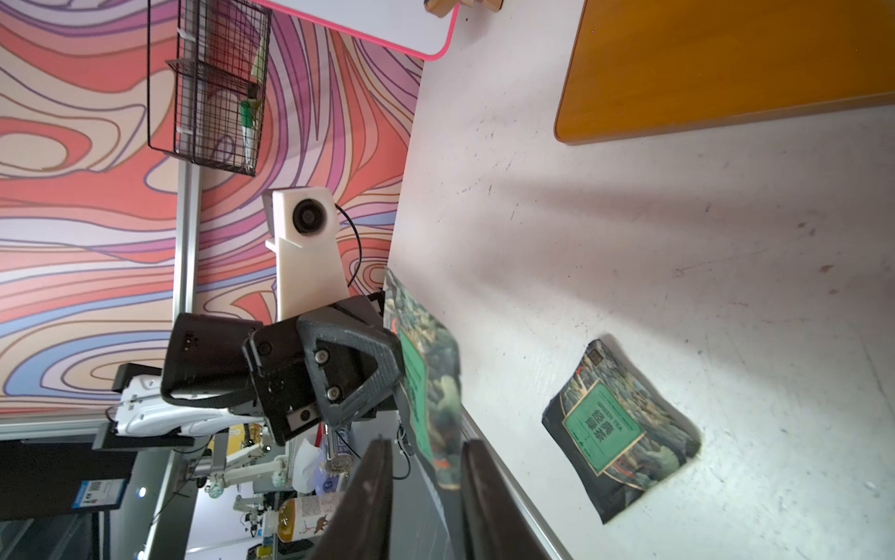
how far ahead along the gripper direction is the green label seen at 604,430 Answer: 3.3 in
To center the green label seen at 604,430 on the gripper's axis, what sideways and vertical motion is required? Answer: 4.5 in right, then 3.6 in down
